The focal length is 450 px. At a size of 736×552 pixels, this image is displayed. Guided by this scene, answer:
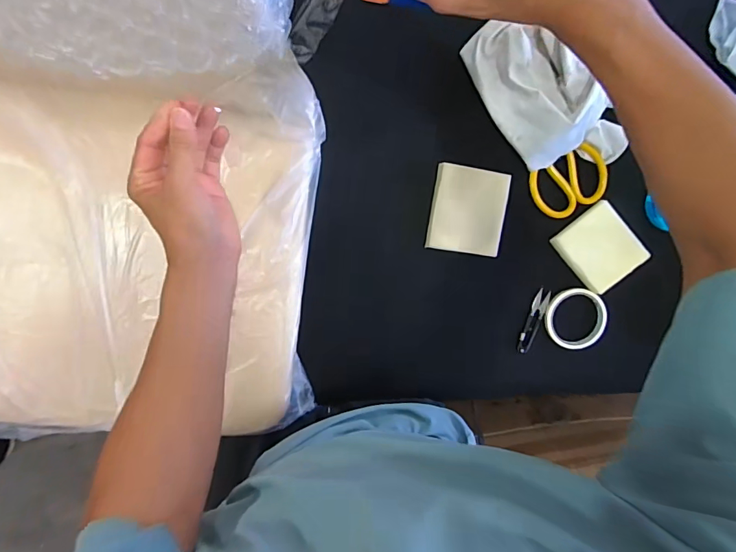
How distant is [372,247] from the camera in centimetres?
70.1

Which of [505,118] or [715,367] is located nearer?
[715,367]

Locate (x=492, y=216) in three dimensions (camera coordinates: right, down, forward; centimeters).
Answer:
(17.9, -8.5, 62.7)

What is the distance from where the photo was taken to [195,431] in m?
0.403

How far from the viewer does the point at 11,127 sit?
54.7cm

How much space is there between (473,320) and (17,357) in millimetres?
602

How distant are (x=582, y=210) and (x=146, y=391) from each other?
0.587m

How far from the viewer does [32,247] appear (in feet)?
1.891

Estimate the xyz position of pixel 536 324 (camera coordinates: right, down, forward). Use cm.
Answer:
(25.5, 7.3, 66.2)

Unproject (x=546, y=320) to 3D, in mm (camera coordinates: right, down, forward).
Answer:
(269, 66, 657)

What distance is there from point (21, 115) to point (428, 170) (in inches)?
19.69

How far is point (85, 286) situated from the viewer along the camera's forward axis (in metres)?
0.583

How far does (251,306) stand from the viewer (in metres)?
0.584

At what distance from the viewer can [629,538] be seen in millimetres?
229

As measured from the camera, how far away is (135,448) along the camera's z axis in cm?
38.4

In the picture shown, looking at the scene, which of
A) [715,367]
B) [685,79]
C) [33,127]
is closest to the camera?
[715,367]

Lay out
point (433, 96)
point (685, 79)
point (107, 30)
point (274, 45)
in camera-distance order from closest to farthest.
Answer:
point (685, 79)
point (107, 30)
point (274, 45)
point (433, 96)

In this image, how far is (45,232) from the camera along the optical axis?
576mm

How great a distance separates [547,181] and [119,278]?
23.07 inches

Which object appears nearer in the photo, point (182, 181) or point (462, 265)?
point (182, 181)

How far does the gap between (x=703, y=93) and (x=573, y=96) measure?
13.07 inches

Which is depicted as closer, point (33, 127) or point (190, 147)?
point (190, 147)

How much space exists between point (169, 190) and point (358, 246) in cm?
34.9
